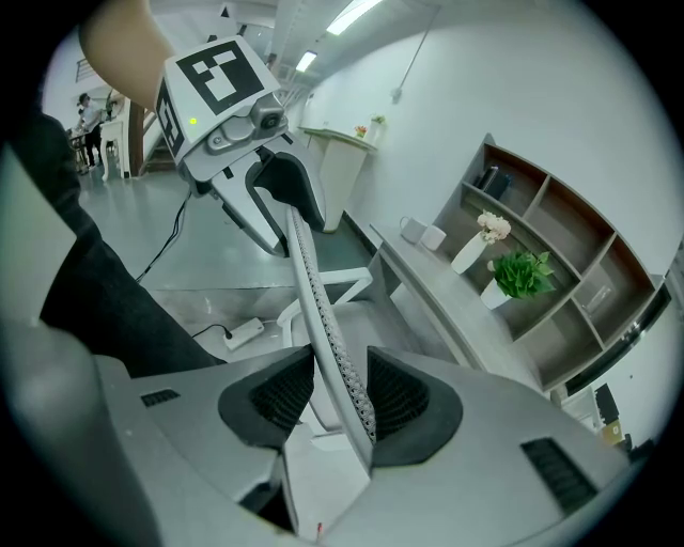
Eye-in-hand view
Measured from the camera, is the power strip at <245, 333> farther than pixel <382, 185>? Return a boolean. false
